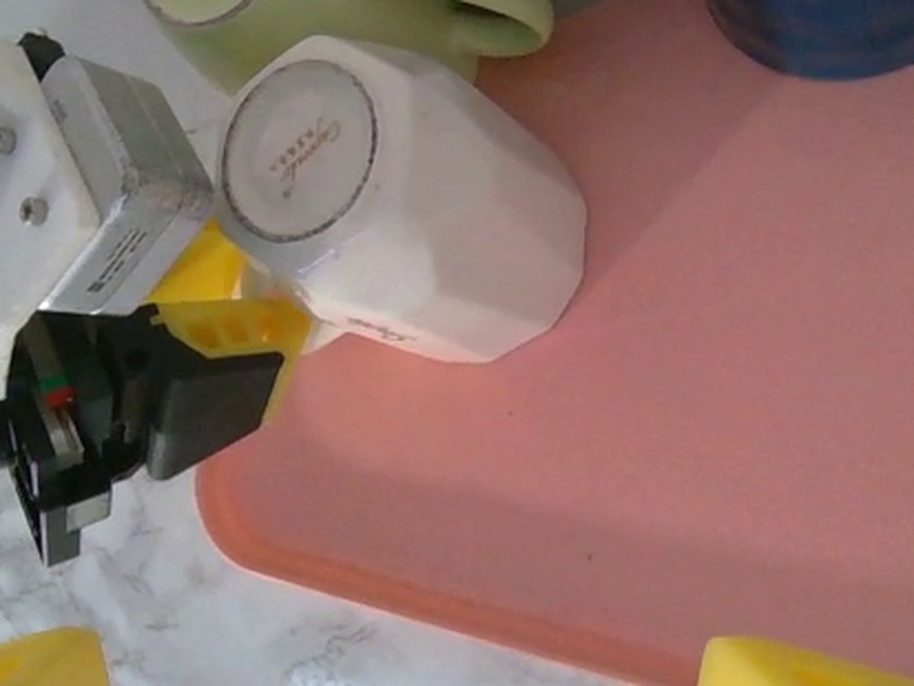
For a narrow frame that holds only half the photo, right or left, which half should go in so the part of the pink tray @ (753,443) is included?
Right.

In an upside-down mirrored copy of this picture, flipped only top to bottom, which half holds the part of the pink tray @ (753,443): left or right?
Right.

